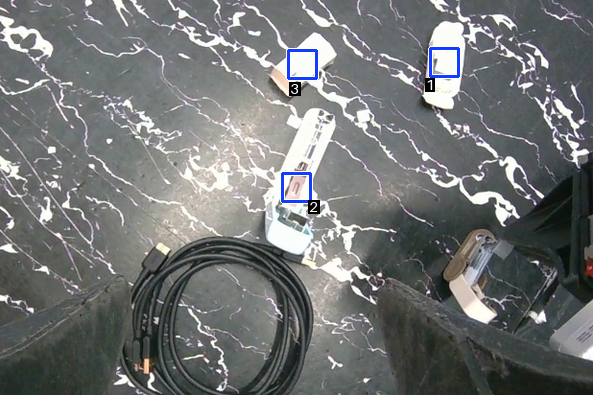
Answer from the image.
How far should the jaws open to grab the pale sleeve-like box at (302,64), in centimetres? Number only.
2.9
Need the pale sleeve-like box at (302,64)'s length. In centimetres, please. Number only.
6.1
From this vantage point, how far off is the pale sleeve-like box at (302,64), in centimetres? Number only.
36.8
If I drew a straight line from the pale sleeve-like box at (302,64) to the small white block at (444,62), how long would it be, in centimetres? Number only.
14.1
